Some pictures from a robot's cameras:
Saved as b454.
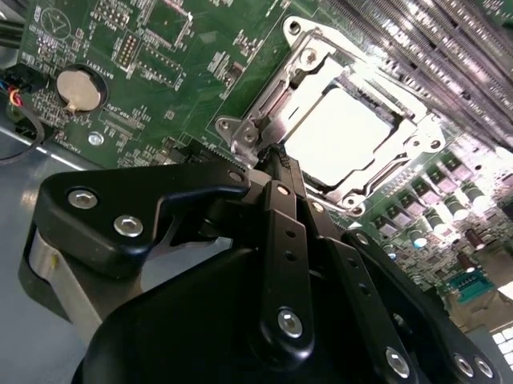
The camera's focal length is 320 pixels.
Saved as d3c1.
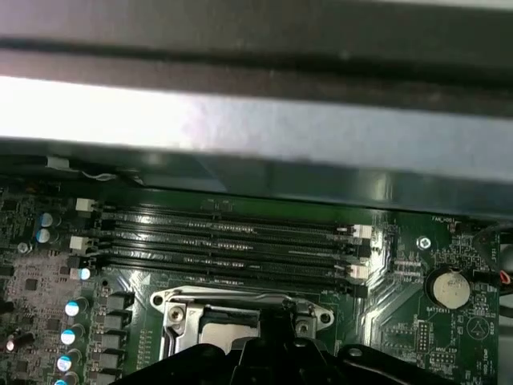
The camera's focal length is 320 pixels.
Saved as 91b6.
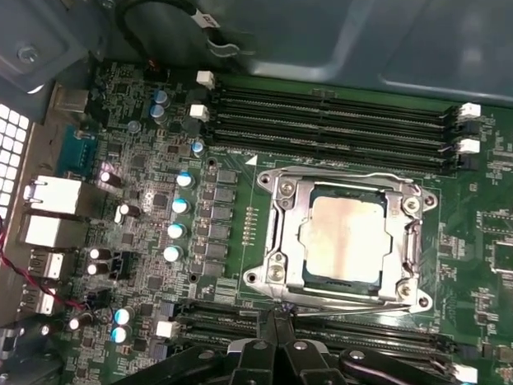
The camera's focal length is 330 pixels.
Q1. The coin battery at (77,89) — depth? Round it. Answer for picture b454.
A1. About 15 cm.

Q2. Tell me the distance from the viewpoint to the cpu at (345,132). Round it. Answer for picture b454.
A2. Estimated at 15 cm.

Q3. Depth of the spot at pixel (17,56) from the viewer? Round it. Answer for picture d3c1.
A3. Its depth is about 4 cm.

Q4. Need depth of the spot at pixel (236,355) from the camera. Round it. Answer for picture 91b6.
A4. I'd say 11 cm.

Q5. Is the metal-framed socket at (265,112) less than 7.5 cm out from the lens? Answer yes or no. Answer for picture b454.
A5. no

